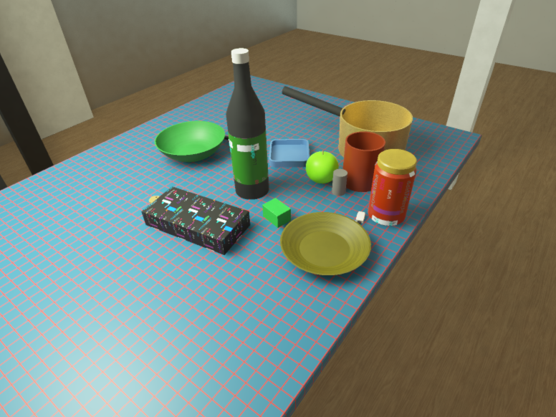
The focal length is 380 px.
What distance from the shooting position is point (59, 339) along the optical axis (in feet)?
1.891

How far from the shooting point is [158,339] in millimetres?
572

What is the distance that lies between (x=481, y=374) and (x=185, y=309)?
1120mm

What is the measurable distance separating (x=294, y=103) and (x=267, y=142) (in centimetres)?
25.7

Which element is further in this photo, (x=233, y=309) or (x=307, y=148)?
(x=307, y=148)

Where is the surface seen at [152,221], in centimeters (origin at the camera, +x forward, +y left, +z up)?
(75.3, 24.9, -2.5)

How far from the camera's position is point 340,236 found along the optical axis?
0.728m

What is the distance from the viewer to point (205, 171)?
922 millimetres

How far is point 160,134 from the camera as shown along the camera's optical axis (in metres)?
0.978

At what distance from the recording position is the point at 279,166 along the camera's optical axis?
3.033 ft

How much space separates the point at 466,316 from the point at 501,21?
45.87 inches

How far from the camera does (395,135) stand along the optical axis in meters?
0.865

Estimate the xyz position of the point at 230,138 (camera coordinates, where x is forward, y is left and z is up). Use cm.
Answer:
(75.6, 9.5, 13.9)

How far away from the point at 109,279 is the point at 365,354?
97.3 centimetres

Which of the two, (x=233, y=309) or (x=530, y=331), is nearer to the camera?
(x=233, y=309)

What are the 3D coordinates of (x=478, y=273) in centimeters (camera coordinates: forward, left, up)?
(159.6, -84.1, -27.1)

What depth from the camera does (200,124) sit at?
1026mm

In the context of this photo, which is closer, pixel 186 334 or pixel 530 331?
pixel 186 334

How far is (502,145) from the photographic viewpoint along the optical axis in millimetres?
2378

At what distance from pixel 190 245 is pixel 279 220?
17.7 centimetres

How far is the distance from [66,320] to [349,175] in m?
0.595

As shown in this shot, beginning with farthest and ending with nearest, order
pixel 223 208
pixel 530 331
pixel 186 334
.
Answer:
pixel 530 331 > pixel 223 208 > pixel 186 334

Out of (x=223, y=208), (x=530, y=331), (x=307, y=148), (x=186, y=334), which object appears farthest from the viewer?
(x=530, y=331)
